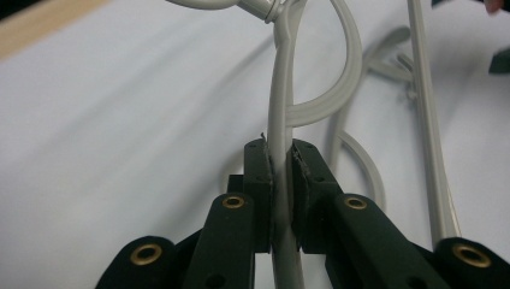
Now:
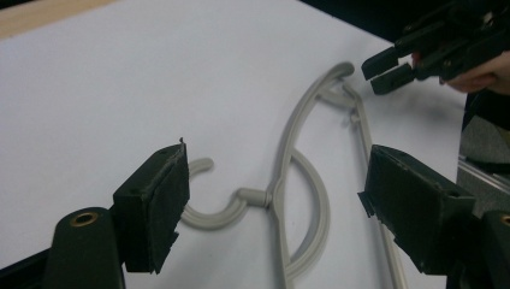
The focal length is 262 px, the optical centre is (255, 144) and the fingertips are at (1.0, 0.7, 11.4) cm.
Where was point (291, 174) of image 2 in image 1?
[342, 158]
